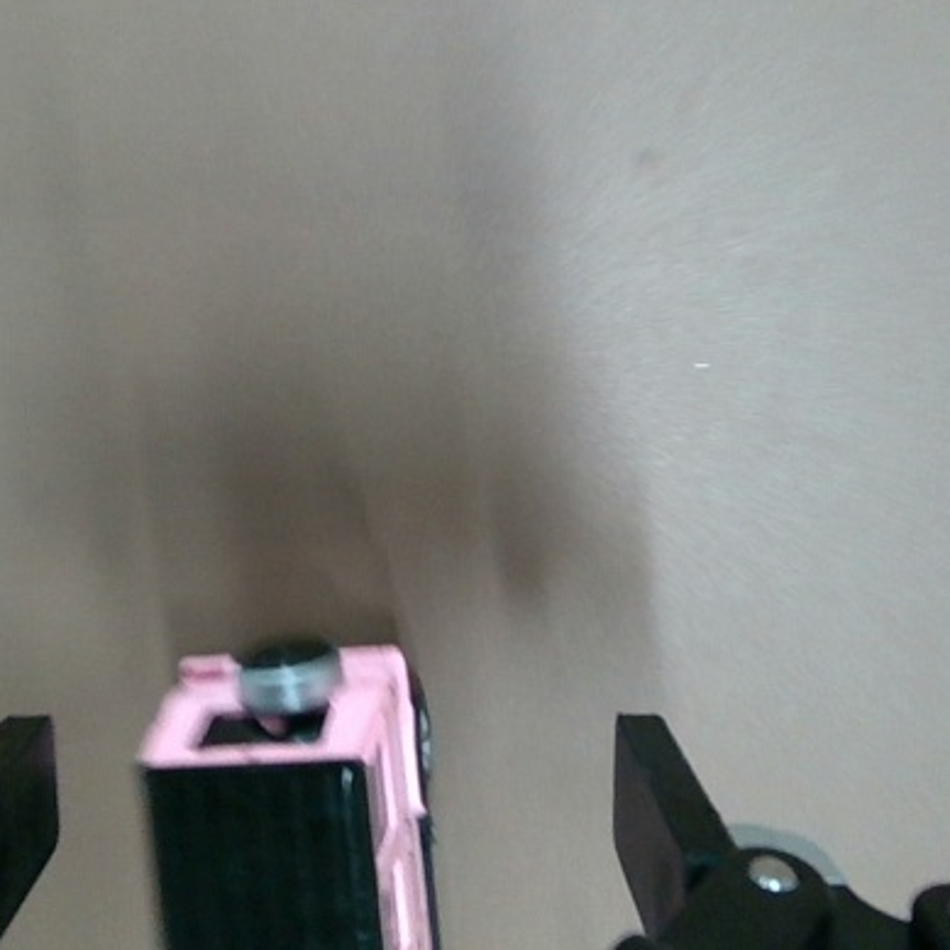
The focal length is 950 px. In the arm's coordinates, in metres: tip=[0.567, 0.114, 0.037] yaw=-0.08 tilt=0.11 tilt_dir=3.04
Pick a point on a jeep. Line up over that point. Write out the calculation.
Jeep: at (294, 826)
Going straight down, the gripper lands at: (336, 732)
Gap right in the picture ≈ -0.003 m
Gap up in the picture ≈ -0.007 m
Picture right, in the arm's axes = (cos(yaw), sin(yaw)) = (cos(-0.08), sin(-0.08)) = (0.997, -0.080)
Picture up, in the arm's axes = (-sin(yaw), cos(yaw)) = (0.080, 0.997)
Move = gap right × picture right + gap up × picture up = -0.003 × (0.997, -0.080) + (-0.007) × (0.080, 0.997) = (-0.004, -0.007) m
New position = tip + move = (0.567, 0.114) + (-0.004, -0.007) = (0.563, 0.107) m
Distance to move = √((-0.004)² + (-0.007)²) = 0.008 m
Lined up to begin with (within 0.02 m)? 0.008 < 0.02, so yes
